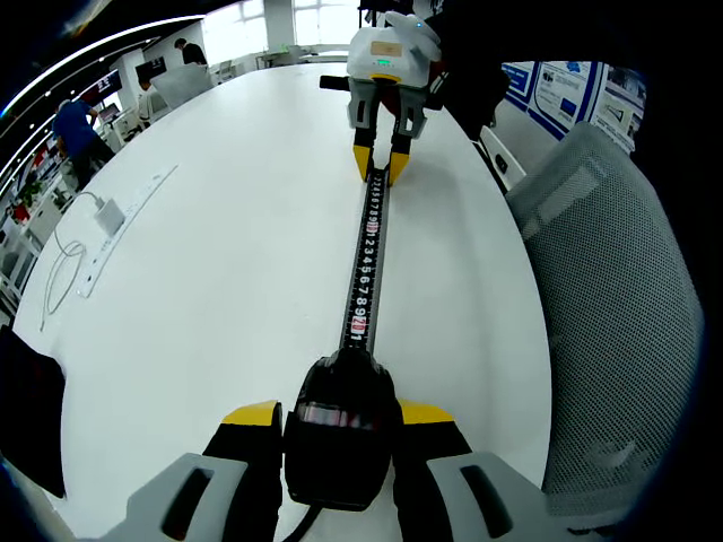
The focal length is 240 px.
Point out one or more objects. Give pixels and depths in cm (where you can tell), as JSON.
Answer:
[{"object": "grey mesh chair", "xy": [615, 315]}, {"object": "black tape measure case", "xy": [340, 425], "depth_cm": 7.4}]

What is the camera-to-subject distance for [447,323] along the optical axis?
0.190 metres

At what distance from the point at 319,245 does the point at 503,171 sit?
548 mm

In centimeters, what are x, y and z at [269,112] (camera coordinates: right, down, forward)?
(-19.0, -41.9, 44.3)

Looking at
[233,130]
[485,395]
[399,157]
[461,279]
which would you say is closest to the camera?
[485,395]

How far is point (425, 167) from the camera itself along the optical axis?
30.8cm

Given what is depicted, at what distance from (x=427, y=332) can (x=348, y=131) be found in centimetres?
36.8

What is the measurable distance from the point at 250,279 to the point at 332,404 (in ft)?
0.526

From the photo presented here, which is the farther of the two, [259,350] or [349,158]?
[349,158]

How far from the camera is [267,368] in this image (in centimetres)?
16.9

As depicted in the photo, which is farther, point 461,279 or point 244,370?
point 461,279

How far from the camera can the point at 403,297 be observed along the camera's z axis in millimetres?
202

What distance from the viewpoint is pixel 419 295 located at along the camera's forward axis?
0.203m

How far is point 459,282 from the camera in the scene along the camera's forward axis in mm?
210

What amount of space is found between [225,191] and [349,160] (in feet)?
0.583

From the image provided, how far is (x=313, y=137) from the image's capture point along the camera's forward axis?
35.1cm

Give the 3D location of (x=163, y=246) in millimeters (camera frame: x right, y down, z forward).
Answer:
(-229, -49, 229)

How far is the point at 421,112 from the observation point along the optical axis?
0.662ft
